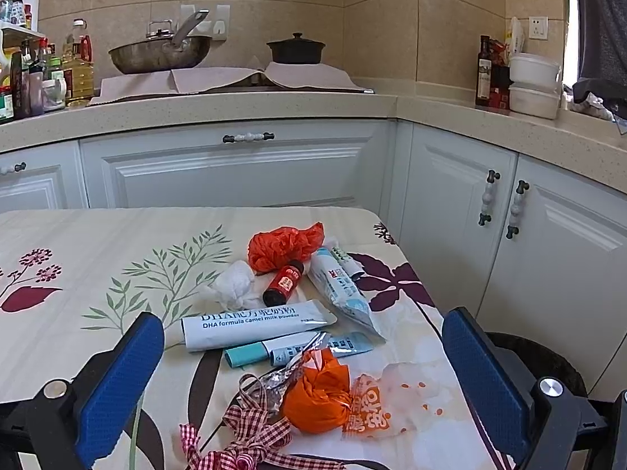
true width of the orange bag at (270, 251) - 3.9 cm
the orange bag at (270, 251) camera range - 37.6 cm
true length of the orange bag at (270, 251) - 9.1 cm
